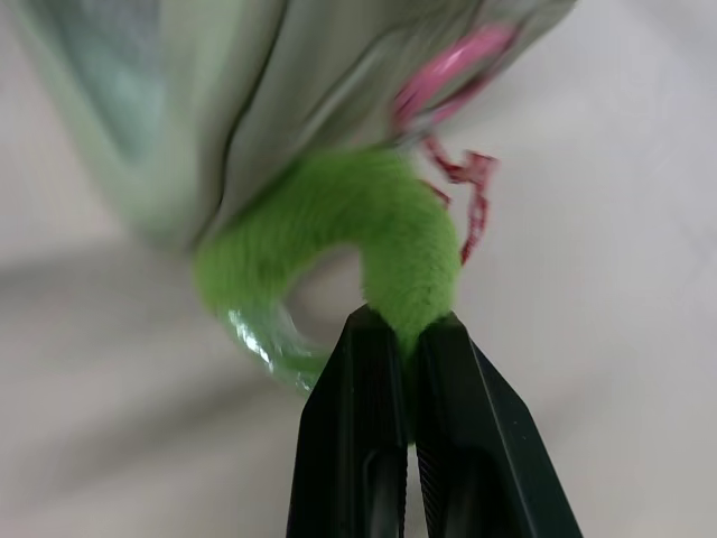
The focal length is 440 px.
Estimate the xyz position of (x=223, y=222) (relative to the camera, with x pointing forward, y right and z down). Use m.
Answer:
(0.090, -0.026, -0.010)

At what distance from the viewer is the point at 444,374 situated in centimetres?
6.8

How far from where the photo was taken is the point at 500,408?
0.216 feet

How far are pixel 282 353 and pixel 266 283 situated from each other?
0.68 inches

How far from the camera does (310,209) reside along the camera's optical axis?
0.084 meters

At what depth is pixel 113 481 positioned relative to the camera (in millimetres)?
102

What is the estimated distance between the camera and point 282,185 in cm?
8.5

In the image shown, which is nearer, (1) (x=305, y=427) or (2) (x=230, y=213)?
(1) (x=305, y=427)

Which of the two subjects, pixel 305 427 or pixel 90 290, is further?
pixel 90 290

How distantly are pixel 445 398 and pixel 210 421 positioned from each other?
0.227ft

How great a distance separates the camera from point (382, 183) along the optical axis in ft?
0.273

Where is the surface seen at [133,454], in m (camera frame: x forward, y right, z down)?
(0.105, -0.053, 0.045)

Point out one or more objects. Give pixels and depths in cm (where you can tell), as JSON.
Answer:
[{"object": "green plush keychain", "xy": [376, 220], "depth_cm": 8.3}, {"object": "pouch", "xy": [280, 101]}, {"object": "pinkish clasp", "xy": [454, 67]}]

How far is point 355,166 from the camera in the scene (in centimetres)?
8.4

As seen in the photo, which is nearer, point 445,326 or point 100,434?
point 445,326

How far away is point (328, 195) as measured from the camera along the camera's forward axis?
0.084 metres
